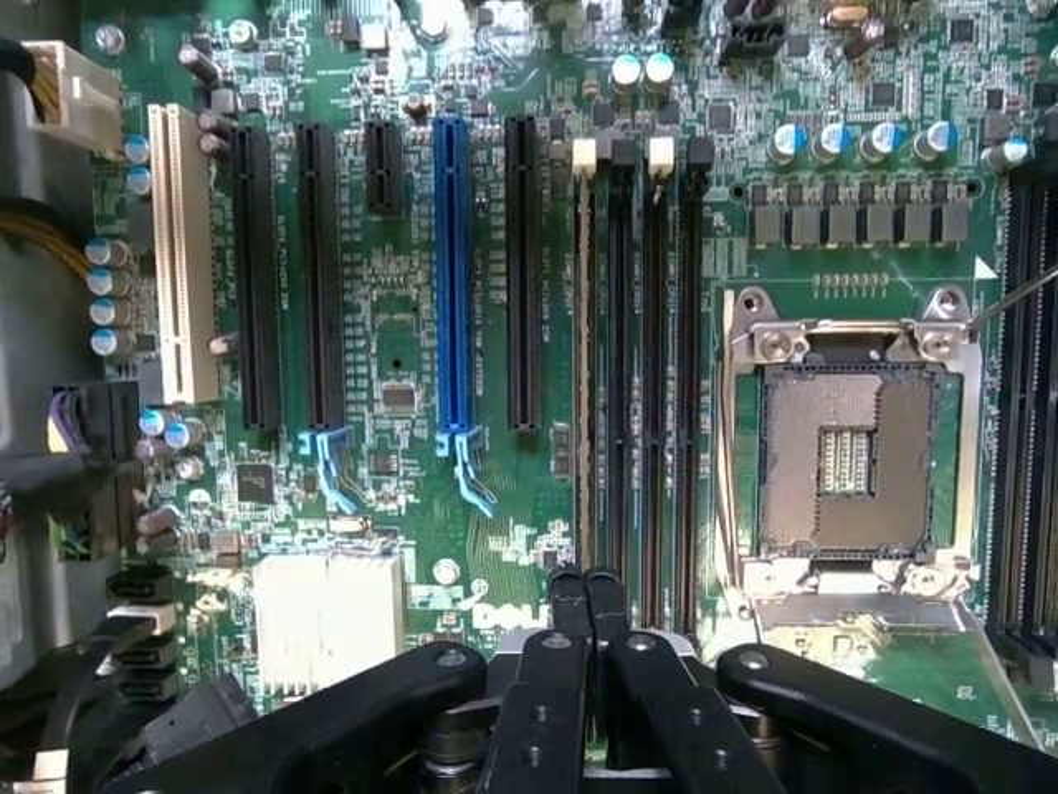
Q1. 80 millimeters: is the empty processor socket located at (852, 457) wider than that?
A1. No

Q2. Please report the distance between the lens and the empty processor socket located at (852, 457). Report lengths in mm.
A2. 193 millimeters

